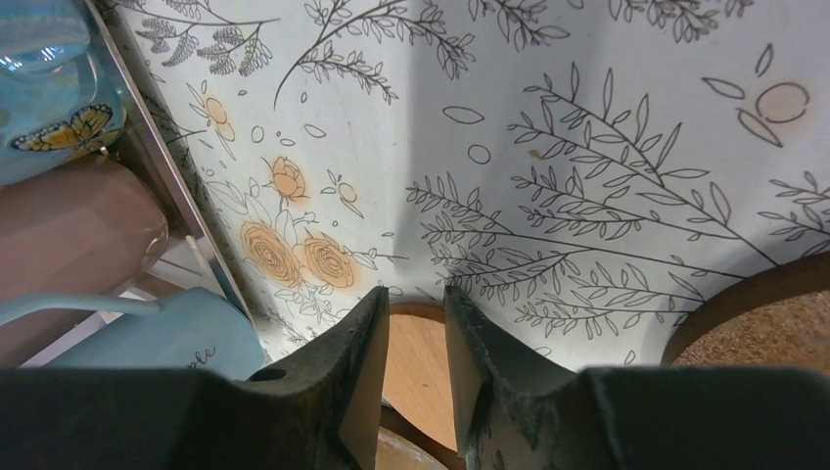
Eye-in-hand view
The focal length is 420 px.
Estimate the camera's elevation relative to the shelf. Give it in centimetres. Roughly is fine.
10 cm

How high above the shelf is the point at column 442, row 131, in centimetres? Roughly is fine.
0 cm

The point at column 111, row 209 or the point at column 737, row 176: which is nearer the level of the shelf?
the point at column 737, row 176

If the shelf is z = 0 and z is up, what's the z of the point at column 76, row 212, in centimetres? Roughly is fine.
4 cm

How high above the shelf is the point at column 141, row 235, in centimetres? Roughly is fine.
2 cm

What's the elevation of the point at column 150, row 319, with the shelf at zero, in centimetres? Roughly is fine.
5 cm

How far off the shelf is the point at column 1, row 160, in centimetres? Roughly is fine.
5 cm

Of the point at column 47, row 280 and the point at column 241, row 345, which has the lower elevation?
the point at column 241, row 345

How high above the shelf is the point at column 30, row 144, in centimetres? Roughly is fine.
4 cm

